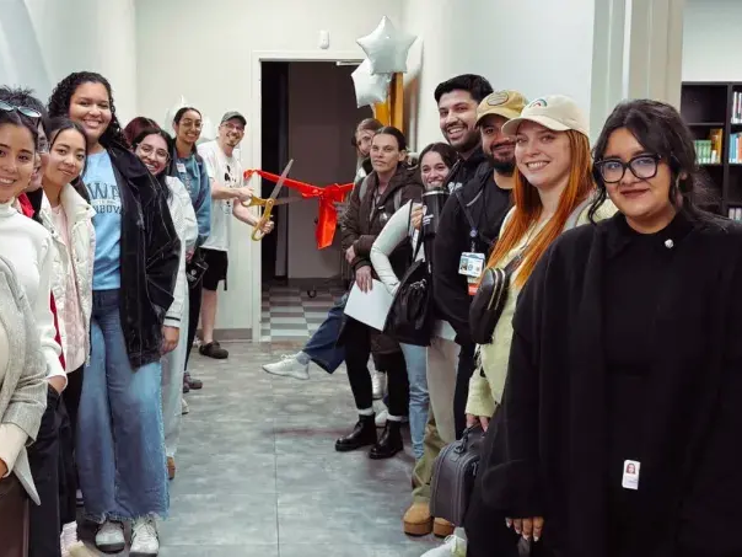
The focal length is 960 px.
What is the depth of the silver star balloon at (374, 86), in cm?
679.7
